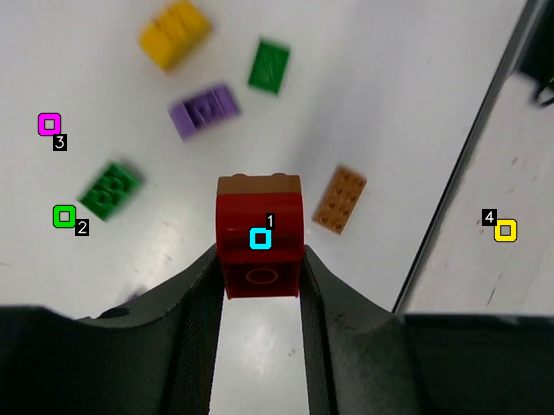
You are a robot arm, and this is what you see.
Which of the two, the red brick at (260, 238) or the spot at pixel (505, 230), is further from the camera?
spot at pixel (505, 230)
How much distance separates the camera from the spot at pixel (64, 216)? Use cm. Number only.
32.3
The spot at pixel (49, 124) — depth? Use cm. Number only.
31.7
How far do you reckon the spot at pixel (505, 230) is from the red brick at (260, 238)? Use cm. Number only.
36.1
